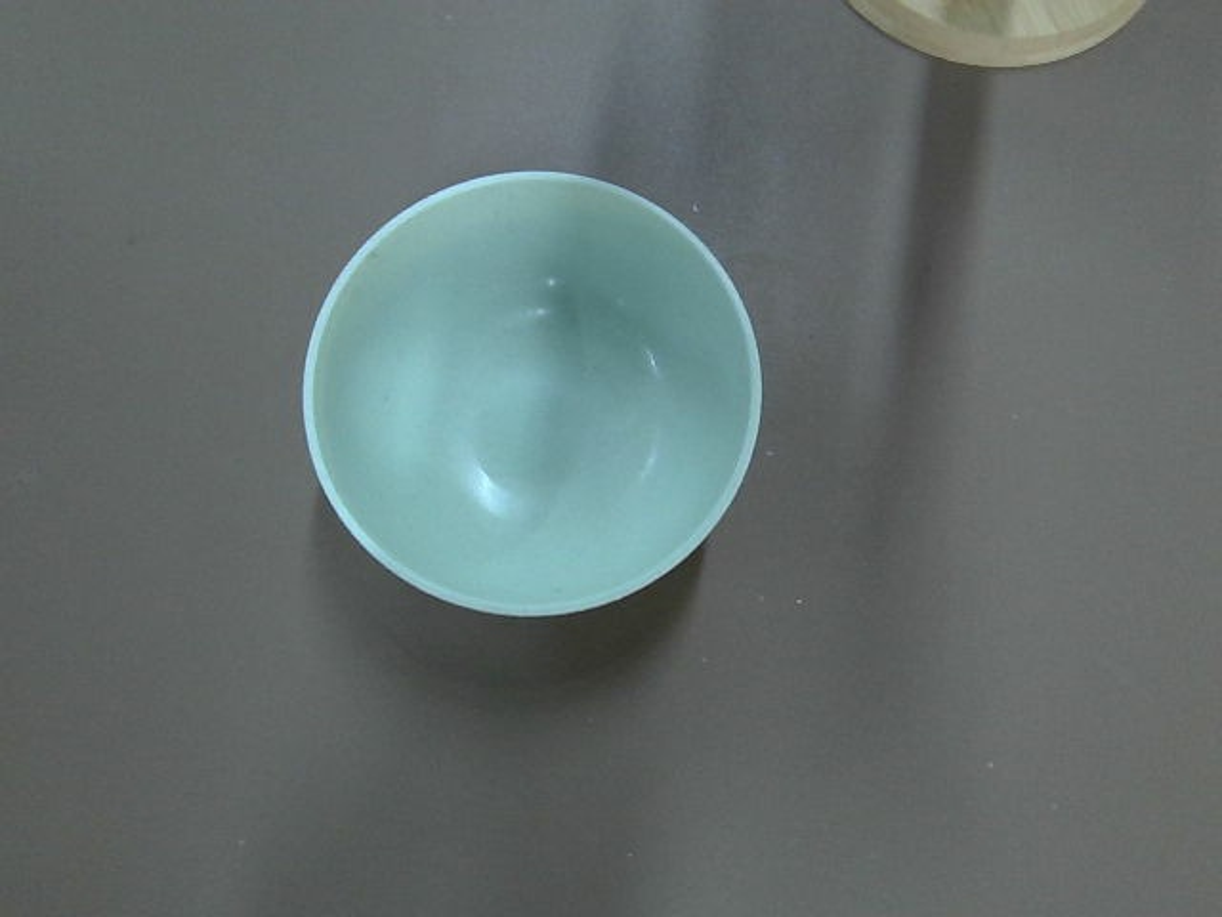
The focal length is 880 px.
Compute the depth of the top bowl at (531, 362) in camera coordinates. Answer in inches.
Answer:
It's roughly 12.4in from the lens.
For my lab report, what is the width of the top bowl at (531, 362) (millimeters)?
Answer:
Just about 134mm.
